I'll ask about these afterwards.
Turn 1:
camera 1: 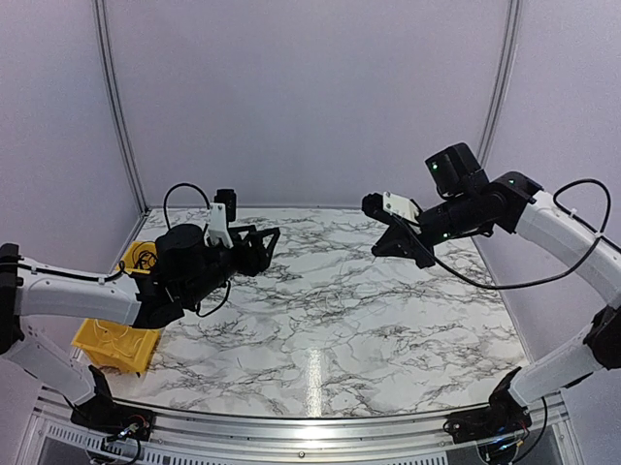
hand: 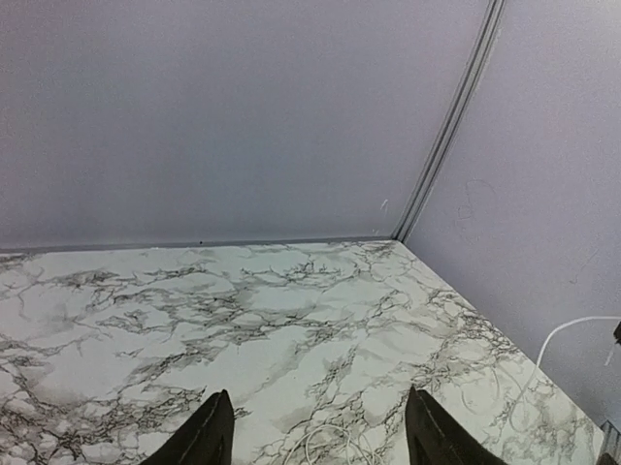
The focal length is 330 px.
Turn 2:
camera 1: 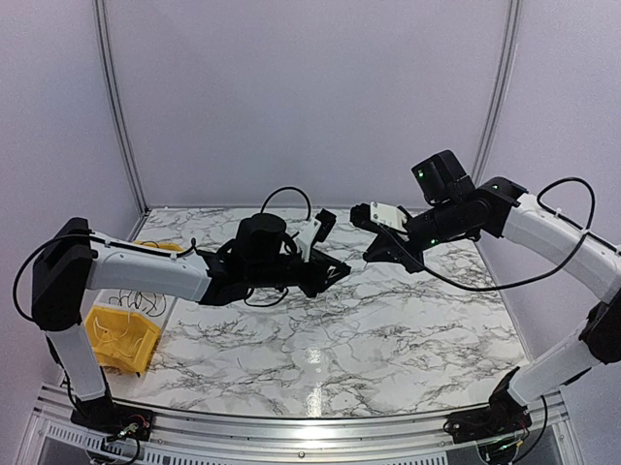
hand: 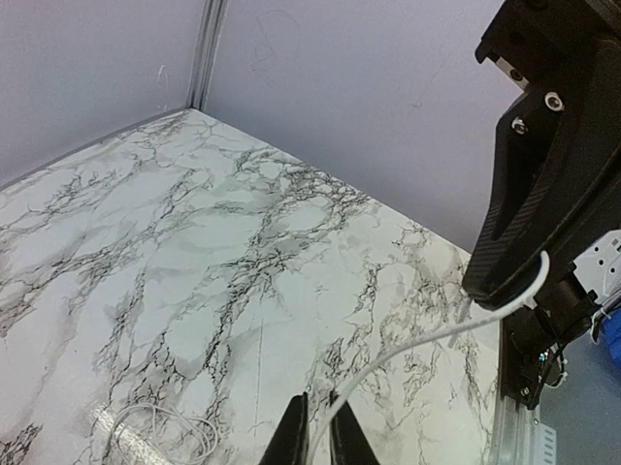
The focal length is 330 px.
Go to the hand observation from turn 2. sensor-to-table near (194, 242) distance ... 14.6 in.
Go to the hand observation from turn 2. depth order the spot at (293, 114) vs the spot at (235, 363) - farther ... The spot at (293, 114).
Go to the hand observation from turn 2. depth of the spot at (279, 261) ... 15.5 in.
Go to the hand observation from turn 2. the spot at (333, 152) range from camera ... 24.5 in.
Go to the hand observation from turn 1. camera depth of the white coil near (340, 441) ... 12.4 in.
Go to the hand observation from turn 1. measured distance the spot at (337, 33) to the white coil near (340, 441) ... 23.7 in.
